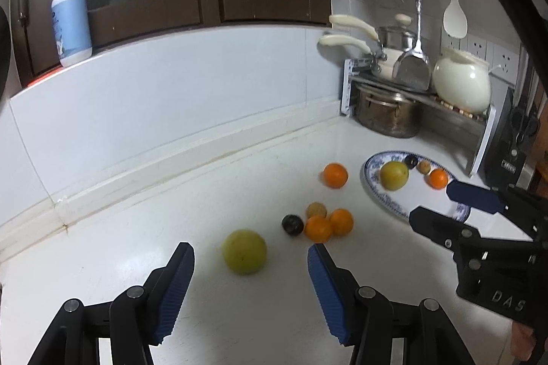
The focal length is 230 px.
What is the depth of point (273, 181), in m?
0.377
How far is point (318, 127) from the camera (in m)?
0.541
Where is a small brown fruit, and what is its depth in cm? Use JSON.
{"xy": [316, 210], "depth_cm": 28.8}
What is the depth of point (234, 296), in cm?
22.4
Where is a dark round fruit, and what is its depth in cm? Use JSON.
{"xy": [292, 224], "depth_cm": 27.4}
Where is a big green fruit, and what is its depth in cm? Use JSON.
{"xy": [244, 251], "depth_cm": 22.7}
